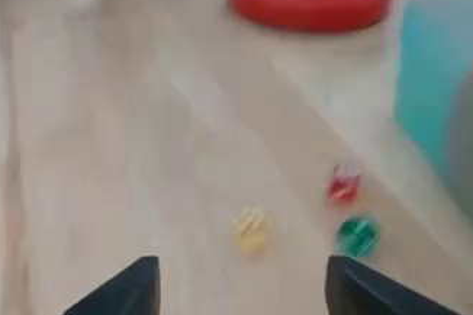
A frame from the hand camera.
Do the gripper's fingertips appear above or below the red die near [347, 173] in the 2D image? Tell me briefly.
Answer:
In the 2D image, the gripper's fingertips are below the red die near [347, 173].
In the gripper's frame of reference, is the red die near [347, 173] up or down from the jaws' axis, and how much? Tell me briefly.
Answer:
Shift 20 mm down.
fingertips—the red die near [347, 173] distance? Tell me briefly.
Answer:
155 mm.
